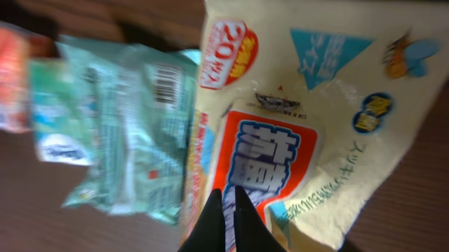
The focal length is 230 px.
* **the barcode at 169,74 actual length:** 0.026 metres
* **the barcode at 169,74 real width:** 0.015 metres
